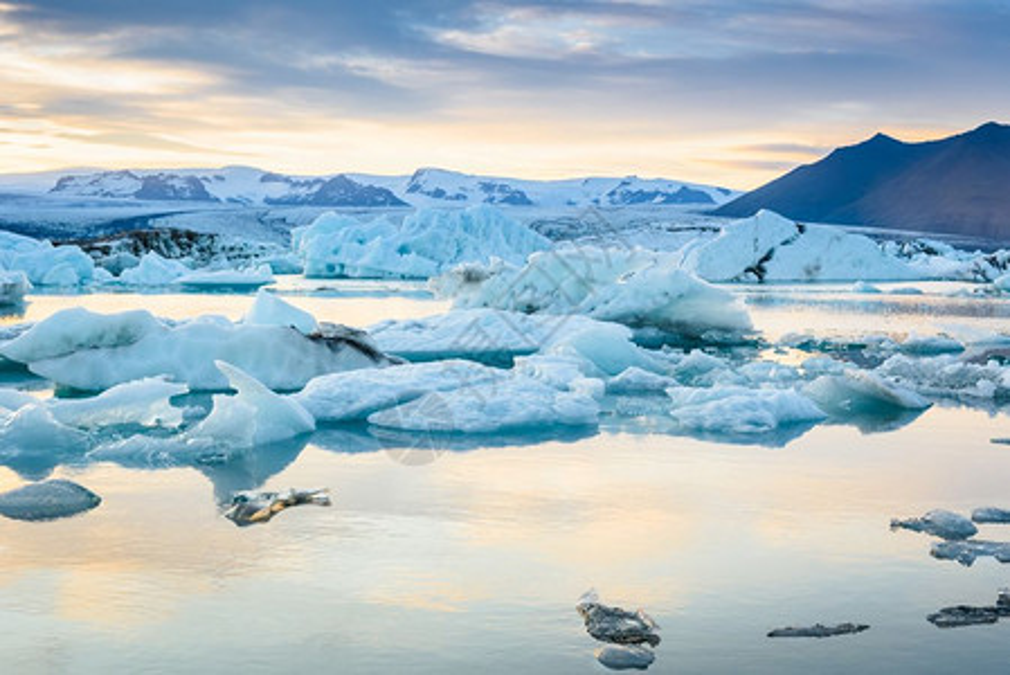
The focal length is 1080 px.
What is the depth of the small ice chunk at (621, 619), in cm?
365.0
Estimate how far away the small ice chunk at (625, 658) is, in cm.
337.7
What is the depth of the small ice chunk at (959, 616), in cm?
380.3
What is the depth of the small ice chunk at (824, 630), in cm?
365.6
